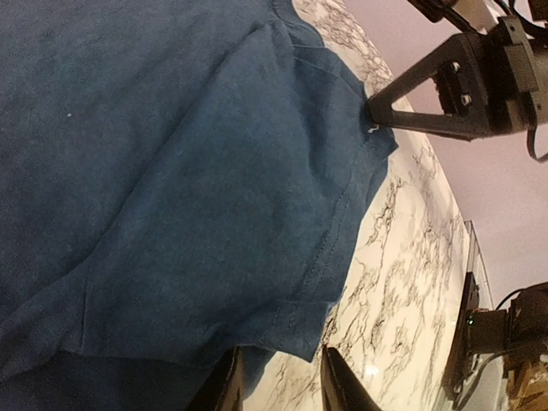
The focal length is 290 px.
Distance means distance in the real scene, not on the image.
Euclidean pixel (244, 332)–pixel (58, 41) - 16.2 centimetres.
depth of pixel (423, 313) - 24.5 centimetres.
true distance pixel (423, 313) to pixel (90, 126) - 29.5 centimetres.
